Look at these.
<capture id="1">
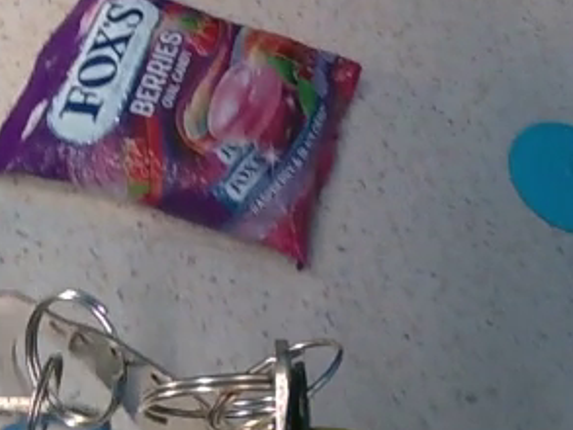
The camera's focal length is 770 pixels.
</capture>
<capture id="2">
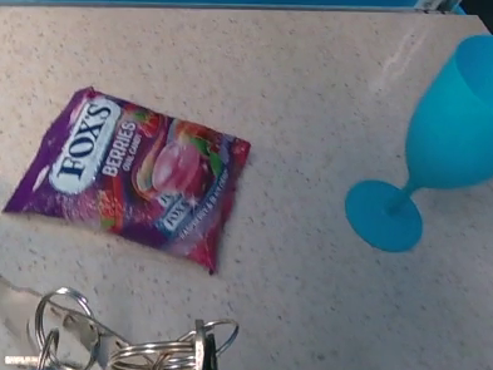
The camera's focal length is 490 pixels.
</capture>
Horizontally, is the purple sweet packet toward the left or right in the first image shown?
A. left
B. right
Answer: A
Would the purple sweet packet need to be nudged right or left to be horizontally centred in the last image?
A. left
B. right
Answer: B
